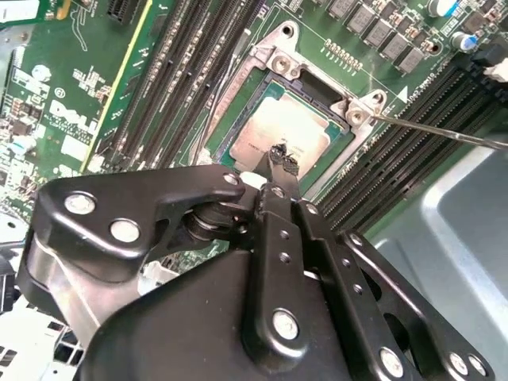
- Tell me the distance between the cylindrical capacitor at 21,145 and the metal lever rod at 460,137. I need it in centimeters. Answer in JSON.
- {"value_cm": 20.9}
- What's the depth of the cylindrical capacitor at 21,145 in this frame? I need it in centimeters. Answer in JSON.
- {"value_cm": 16.9}
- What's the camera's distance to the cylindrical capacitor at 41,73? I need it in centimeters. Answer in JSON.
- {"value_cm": 15.5}
